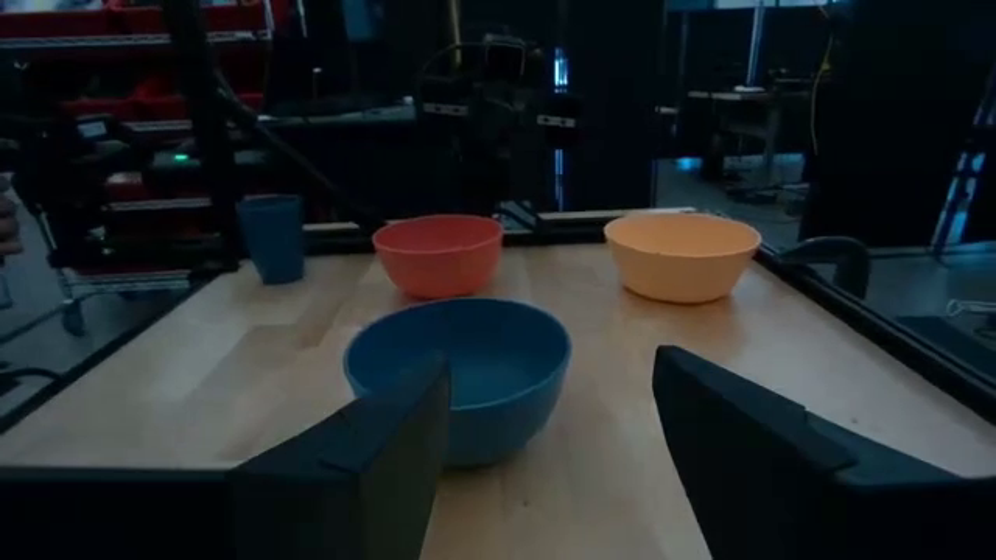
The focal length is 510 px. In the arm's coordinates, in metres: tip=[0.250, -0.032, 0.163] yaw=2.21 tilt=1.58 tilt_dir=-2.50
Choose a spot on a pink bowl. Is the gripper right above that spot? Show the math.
Pink bowl: at (447, 255)
Spot straight below the gripper: below the image
Gap right in the image ~ -0.071 m
Gap up in the image ~ 0.414 m
Image right, in the arm's axes = (cos(yaw), sin(yaw)) = (cos(2.21), sin(2.21)) = (-0.597, 0.803)
Image up, in the arm's axes = (-sin(yaw), cos(yaw)) = (-0.803, -0.597)
Move = gap right * image right + gap up * image up = -0.071 * (-0.597, 0.803) + 0.414 * (-0.803, -0.597) = (-0.290, -0.304) m
Target = tip + move = (0.250, -0.032) + (-0.290, -0.304) = (-0.040, -0.336) m
Distance to move = sqrt((-0.290)**2 + (-0.304)**2) = 0.420 m
Lined up (within 0.02 m)? 0.420 >= 0.02, so no
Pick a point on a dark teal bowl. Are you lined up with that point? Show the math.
Dark teal bowl: at (503, 341)
Spot straight below the gripper: below the image
Gap right in the image ~ -0.013 m
Gap up in the image ~ 0.259 m
Image right, in the arm's axes = (cos(yaw), sin(yaw)) = (cos(2.21), sin(2.21)) = (-0.597, 0.803)
Image up, in the arm's axes = (-sin(yaw), cos(yaw)) = (-0.803, -0.597)
Move = gap right * image right + gap up * image up = -0.013 * (-0.597, 0.803) + 0.259 * (-0.803, -0.597) = (-0.200, -0.165) m
Target = tip + move = (0.250, -0.032) + (-0.200, -0.165) = (0.050, -0.197) m
Distance to move = sqrt((-0.200)**2 + (-0.165)**2) = 0.259 m
Lined up (within 0.02 m)? 0.259 >= 0.02, so no
